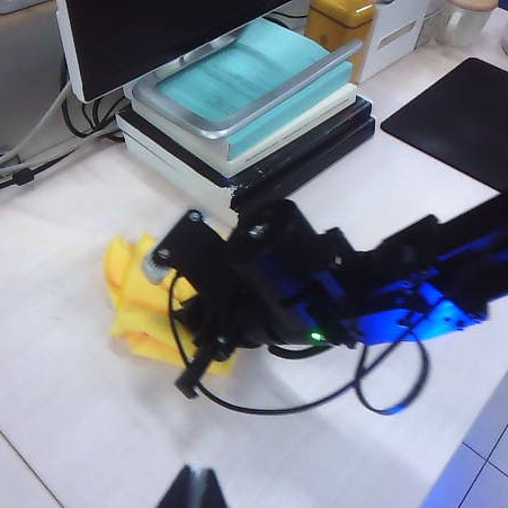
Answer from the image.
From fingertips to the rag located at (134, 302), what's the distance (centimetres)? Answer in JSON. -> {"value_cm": 41.9}
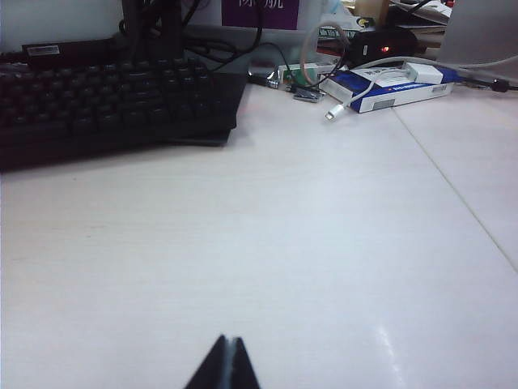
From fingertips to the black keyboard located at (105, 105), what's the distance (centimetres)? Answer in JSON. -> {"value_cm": 34.9}
